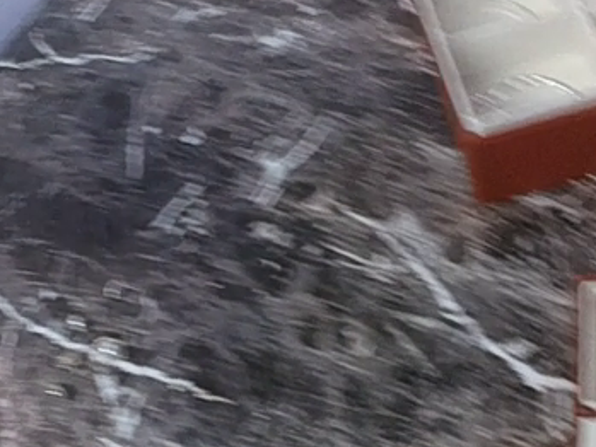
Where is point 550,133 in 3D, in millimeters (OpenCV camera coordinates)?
(111, -41, 241)

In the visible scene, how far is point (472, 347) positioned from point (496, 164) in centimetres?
8.5

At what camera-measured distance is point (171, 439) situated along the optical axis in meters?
0.29

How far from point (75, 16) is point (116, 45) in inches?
4.71

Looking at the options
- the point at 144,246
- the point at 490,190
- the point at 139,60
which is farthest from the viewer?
the point at 139,60

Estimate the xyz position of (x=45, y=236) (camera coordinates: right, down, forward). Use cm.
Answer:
(-19.0, 0.7, 41.4)

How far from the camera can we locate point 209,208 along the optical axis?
14.20 inches

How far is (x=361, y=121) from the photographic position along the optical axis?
34.8 cm

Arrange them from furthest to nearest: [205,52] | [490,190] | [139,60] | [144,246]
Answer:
1. [139,60]
2. [205,52]
3. [144,246]
4. [490,190]

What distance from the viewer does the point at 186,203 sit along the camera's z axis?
37.0cm

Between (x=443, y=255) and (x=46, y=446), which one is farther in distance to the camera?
(x=46, y=446)

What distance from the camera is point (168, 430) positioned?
0.976 ft

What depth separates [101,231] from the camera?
0.39m

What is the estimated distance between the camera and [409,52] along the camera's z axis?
1.188 ft

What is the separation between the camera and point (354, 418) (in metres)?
0.26

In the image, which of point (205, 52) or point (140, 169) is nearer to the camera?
point (140, 169)

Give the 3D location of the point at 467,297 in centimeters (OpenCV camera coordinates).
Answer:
(8.0, 3.5, 27.0)

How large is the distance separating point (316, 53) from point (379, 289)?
0.606 ft

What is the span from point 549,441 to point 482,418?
1.25 inches

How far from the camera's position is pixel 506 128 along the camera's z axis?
0.784ft

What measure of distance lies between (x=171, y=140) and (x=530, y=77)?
24.2cm

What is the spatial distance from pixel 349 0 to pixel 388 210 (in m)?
0.19
